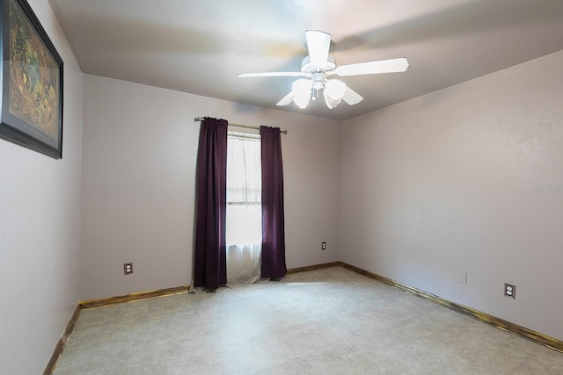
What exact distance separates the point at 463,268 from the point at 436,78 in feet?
6.37

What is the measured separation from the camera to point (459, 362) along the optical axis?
189cm

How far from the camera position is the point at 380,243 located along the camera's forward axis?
11.8 feet

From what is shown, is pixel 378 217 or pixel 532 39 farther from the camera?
pixel 378 217

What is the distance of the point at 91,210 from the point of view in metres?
2.67

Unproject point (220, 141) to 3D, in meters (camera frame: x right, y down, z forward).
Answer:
(-0.75, -0.56, 3.23)

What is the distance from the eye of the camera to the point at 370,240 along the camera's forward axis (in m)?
3.75

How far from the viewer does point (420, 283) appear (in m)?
3.08

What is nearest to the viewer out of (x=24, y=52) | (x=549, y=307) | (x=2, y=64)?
(x=2, y=64)

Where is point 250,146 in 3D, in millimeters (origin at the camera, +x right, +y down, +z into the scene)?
(-418, -553, 3510)

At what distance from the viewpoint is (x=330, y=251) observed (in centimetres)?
420

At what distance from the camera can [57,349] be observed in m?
1.87

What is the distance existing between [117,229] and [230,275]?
1.41 m

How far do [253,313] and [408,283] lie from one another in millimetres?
1934

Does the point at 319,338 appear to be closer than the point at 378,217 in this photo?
Yes

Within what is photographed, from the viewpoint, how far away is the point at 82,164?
8.63 ft

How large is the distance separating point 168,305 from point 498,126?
12.1 feet

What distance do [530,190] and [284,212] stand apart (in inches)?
103

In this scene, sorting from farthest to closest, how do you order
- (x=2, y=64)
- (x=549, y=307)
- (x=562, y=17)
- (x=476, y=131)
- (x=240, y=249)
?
(x=240, y=249) > (x=476, y=131) > (x=549, y=307) > (x=562, y=17) > (x=2, y=64)

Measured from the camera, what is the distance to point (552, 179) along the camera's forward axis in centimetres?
214

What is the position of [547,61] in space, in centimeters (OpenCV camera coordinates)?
(218, -103, 215)

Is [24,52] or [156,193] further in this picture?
[156,193]

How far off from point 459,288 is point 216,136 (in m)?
3.16
